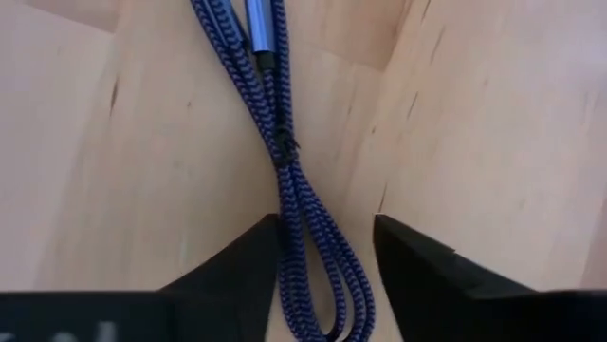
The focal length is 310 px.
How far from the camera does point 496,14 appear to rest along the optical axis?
0.119 metres

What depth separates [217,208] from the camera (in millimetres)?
108

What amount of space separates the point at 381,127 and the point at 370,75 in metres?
0.020

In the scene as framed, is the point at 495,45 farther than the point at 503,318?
Yes

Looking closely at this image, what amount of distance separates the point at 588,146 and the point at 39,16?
210mm

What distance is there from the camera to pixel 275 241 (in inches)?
3.64

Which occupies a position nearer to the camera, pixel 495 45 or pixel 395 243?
pixel 395 243

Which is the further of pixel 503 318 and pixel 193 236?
pixel 193 236

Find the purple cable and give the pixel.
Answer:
(296, 180)

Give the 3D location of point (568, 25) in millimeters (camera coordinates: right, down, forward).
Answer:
(109, -61, 125)

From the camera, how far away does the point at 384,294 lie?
119 millimetres

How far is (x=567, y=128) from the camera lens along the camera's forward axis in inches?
5.02

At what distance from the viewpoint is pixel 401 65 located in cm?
11.4

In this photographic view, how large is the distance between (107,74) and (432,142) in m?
0.117

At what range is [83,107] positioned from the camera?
0.098 meters

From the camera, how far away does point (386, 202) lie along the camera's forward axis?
0.118 metres

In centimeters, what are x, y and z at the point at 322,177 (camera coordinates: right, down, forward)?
(0.8, 0.1, 11.5)

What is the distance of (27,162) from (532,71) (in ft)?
0.610
